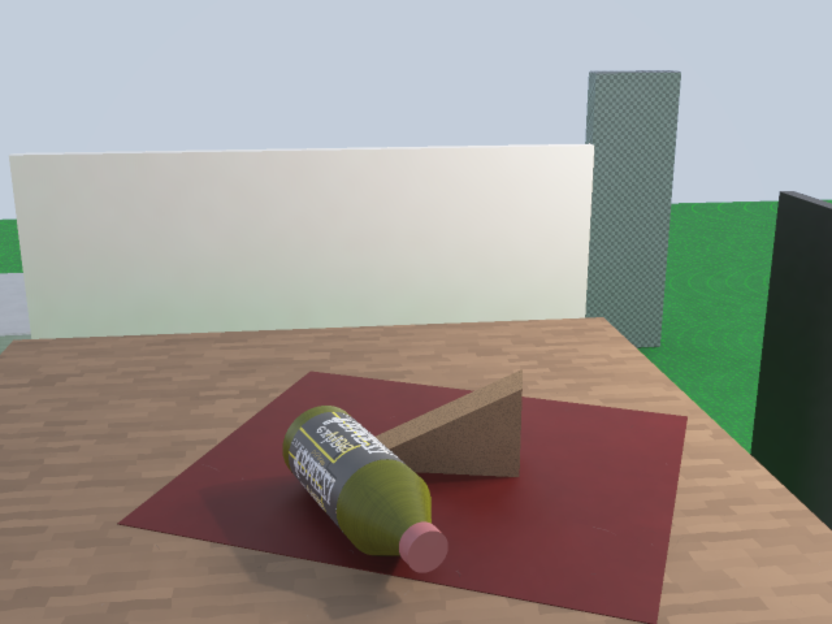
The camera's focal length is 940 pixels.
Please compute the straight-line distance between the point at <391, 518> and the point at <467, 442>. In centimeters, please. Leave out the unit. 16.8
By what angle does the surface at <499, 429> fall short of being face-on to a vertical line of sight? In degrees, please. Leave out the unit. 90
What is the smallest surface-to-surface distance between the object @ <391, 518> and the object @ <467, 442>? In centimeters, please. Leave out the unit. 1.2
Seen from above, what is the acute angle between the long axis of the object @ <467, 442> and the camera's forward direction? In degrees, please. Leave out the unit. 84
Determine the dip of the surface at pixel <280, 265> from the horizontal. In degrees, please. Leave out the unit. 90
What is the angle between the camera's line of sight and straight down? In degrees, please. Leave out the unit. 73
